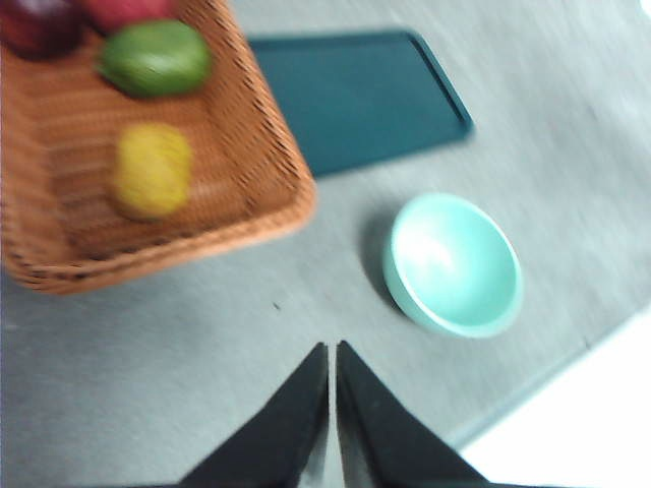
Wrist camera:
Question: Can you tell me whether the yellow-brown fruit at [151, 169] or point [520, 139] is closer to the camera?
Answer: The yellow-brown fruit at [151, 169].

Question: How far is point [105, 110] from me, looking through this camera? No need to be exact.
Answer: About 36 cm.

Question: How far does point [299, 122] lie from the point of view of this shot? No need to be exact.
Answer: About 43 cm.

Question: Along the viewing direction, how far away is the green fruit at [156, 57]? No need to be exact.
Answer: About 34 cm.

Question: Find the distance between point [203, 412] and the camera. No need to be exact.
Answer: About 31 cm.

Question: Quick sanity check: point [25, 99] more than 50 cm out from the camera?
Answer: No.

